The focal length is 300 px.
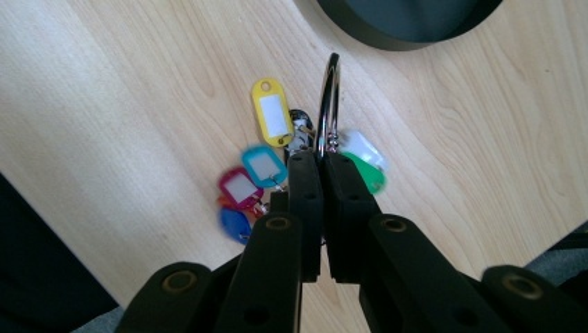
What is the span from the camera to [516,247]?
0.934ft

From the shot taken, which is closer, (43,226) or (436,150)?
(43,226)

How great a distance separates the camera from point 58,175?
0.632 feet

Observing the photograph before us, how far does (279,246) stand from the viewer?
6.7 cm

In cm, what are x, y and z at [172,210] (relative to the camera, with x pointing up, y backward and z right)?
(-3.1, -21.1, -8.5)

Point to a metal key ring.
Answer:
(329,104)

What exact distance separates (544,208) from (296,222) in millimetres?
317

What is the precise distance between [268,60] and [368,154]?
0.100 metres

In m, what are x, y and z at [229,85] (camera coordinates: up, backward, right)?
(0.055, -0.205, -0.043)

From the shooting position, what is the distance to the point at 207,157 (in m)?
0.210

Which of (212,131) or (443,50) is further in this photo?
(443,50)

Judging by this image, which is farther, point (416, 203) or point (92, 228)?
point (416, 203)

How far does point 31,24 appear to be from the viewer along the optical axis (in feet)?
0.580

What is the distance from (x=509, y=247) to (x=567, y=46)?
18.4cm

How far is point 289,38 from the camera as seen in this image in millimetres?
208

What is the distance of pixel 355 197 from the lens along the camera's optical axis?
8.3cm

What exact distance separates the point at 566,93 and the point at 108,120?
37.1cm

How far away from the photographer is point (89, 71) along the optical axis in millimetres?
187
